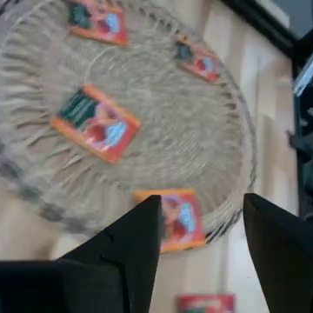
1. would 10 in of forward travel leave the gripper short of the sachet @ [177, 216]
No.
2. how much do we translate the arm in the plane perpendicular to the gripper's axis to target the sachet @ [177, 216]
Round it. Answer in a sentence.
Aiming the tool tip at the sachet @ [177, 216] without moving forward requires 1 in left and 4 in down.
